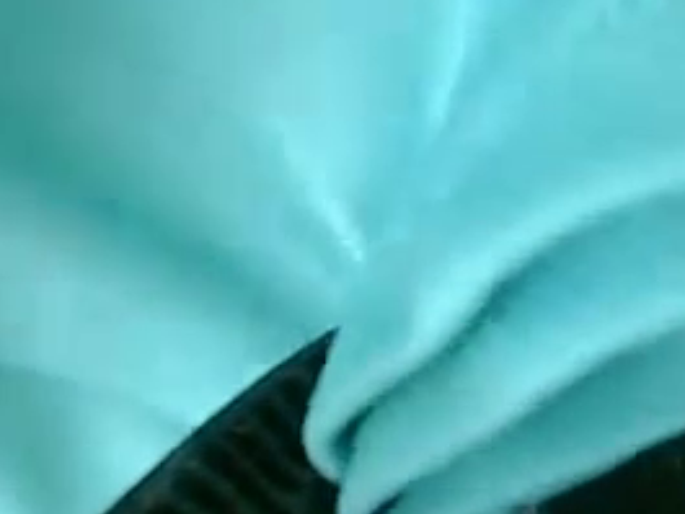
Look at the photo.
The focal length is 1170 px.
- Please tell me the depth of the spot at pixel <673, 9> as seen from the camera.
- 9.8 cm.
- Does the camera see the spot at pixel <420, 34> from a shorter distance than the spot at pixel <14, 164>? (Y/N)
- Y.
- the spot at pixel <215, 349> vs the spot at pixel <479, 440>, which is further away
- The spot at pixel <215, 349>.
